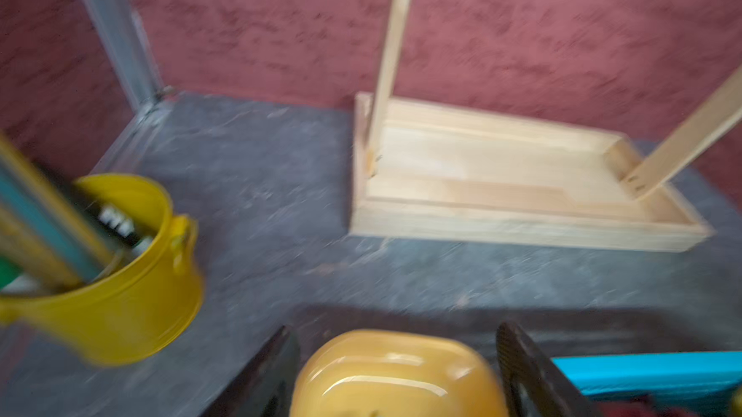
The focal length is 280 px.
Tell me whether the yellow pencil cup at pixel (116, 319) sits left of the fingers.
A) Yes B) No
A
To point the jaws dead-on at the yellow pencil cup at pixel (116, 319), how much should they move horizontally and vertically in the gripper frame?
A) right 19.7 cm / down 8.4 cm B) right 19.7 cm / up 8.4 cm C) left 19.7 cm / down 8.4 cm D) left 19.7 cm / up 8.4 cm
C
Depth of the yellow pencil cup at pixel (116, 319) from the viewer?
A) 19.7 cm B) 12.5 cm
A
